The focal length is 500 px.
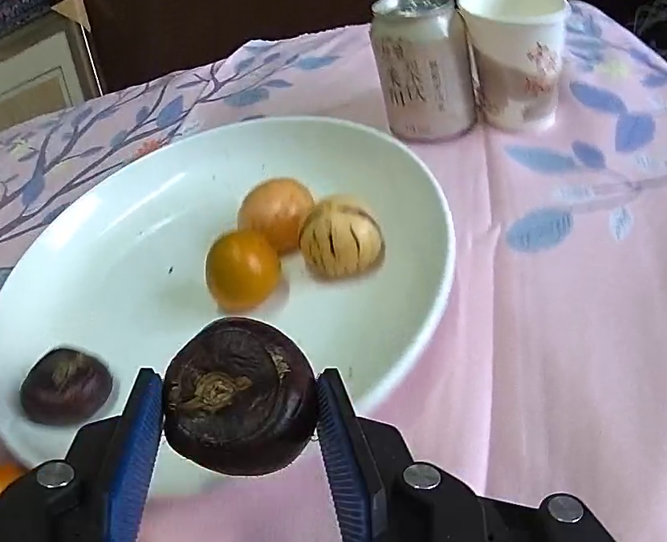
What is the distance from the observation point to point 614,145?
0.877ft

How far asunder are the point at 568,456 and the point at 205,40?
3.631 ft

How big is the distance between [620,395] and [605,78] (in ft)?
0.857

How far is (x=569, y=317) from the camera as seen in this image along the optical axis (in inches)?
7.93

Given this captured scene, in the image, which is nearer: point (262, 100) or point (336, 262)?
point (336, 262)

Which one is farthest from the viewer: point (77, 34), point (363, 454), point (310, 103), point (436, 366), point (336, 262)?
point (77, 34)

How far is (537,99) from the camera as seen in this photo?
11.26 inches

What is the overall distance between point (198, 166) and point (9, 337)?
0.172 meters

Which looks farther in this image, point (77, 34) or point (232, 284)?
point (77, 34)

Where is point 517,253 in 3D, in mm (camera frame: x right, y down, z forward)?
(92, -8, 236)

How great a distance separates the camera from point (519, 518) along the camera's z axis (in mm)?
76

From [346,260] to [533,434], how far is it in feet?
0.377

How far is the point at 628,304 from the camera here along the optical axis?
0.636 ft

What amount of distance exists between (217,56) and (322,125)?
2.884 feet

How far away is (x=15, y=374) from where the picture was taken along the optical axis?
8.50 inches

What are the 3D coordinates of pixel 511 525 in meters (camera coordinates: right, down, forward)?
(0.033, 0.043, 0.074)

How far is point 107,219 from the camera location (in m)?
0.309

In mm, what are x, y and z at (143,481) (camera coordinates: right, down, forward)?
(-36, 42, 86)

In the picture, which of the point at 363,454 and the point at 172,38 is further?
the point at 172,38

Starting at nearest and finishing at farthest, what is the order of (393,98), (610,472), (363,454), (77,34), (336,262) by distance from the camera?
1. (363,454)
2. (610,472)
3. (336,262)
4. (393,98)
5. (77,34)

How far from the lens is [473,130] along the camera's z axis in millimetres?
323

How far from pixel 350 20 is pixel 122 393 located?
98.6 cm

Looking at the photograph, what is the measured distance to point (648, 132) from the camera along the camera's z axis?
0.264 m
